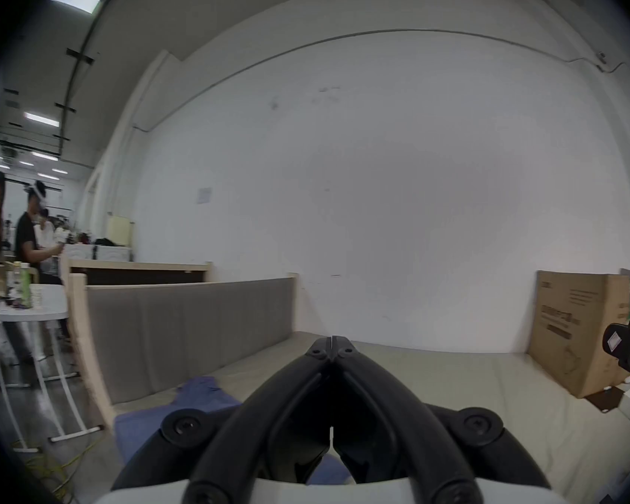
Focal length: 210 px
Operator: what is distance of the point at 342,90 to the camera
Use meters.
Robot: It's roughly 1.357 meters from the lens.
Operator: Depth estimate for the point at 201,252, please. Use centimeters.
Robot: Depth: 184.5 centimeters.
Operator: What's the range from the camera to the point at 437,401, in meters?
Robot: Estimated at 0.541 meters.
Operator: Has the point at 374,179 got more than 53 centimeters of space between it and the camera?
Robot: Yes
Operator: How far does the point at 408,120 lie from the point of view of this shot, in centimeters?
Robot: Roughly 114.9 centimeters.
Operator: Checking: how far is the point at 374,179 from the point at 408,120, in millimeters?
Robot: It comes to 507 millimeters.
